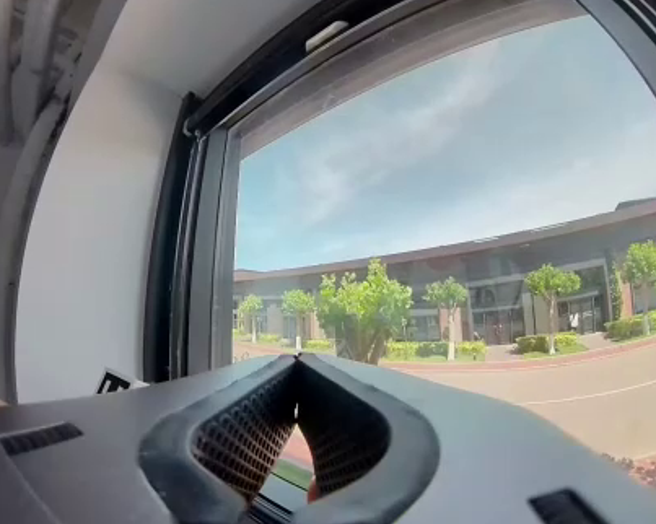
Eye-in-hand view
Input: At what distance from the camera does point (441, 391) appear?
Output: ~79 millimeters
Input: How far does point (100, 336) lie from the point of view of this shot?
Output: ~352 millimeters
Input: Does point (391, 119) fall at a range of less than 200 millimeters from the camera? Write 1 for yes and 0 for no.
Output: 0
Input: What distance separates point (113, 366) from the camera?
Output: ~365 millimeters
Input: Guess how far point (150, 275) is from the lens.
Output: ~439 millimeters
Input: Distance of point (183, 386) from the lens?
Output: ~73 millimeters
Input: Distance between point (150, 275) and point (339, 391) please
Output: ~516 millimeters
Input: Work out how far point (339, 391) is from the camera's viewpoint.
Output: ~84 millimeters
